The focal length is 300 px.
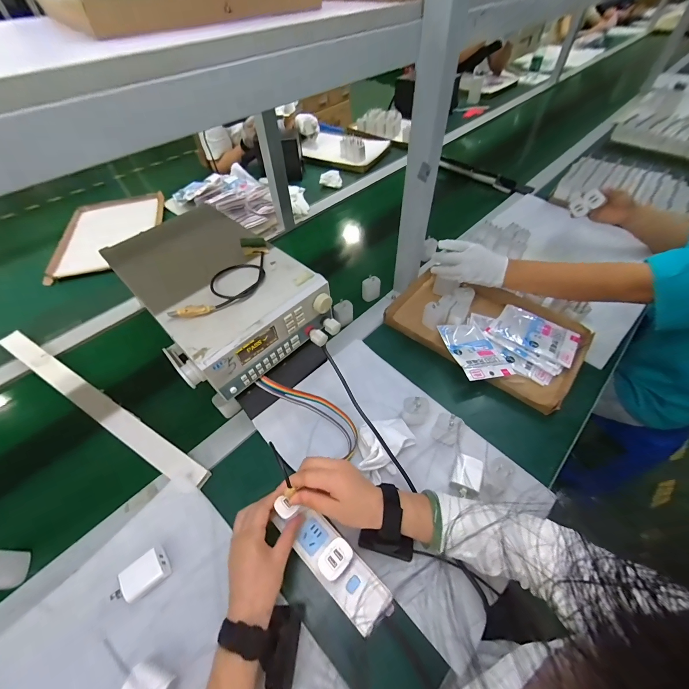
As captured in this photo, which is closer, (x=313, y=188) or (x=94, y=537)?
(x=94, y=537)

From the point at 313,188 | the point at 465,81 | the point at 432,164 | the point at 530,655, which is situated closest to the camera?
the point at 530,655

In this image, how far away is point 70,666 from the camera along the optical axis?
33.9 centimetres

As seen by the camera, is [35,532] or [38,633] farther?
[35,532]

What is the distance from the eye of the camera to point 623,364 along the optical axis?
705 mm

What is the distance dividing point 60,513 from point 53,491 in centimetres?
4.3

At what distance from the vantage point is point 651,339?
62.9cm

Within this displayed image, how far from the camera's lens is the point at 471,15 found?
433mm

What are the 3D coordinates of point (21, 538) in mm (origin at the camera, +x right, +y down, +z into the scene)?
(-542, 326, 508)

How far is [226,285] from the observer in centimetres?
44.0

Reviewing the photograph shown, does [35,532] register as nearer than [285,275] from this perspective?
No

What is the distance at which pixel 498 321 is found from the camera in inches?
24.31

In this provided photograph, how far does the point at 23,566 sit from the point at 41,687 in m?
0.164

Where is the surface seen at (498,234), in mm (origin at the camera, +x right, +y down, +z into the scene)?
(388, -277, 762)

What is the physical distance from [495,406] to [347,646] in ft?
1.398

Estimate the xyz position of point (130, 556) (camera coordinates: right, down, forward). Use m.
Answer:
(-0.277, 0.274, 0.391)

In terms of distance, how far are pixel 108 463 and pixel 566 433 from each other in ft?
2.822

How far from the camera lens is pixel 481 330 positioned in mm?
623

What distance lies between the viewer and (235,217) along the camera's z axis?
869 millimetres

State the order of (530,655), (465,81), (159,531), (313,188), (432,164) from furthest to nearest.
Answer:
1. (465,81)
2. (313,188)
3. (432,164)
4. (159,531)
5. (530,655)

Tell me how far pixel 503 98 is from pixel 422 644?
7.561 feet

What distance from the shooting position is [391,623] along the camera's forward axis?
366 millimetres

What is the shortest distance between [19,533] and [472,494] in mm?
741
